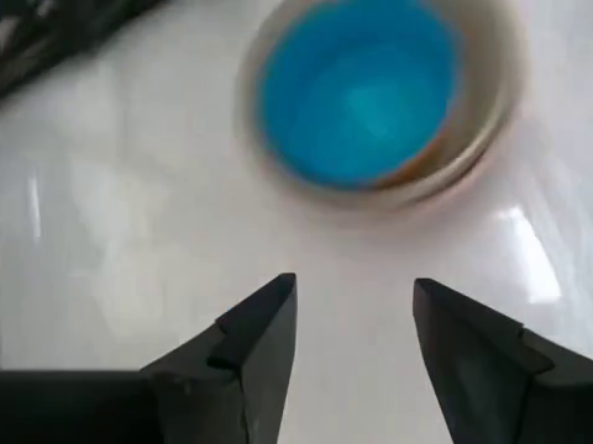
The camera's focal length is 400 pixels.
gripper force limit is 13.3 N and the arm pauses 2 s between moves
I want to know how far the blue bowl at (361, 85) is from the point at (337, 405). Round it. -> roughly 9 inches
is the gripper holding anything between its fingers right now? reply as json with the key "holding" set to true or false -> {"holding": false}
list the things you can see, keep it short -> nested bowls, gripper fingers, shiny pale surface, dark blurry object
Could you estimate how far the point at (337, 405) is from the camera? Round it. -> roughly 12 inches
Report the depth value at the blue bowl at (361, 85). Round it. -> roughly 12 inches
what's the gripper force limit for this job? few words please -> 13.3 N
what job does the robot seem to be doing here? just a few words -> handling or stacking bowls
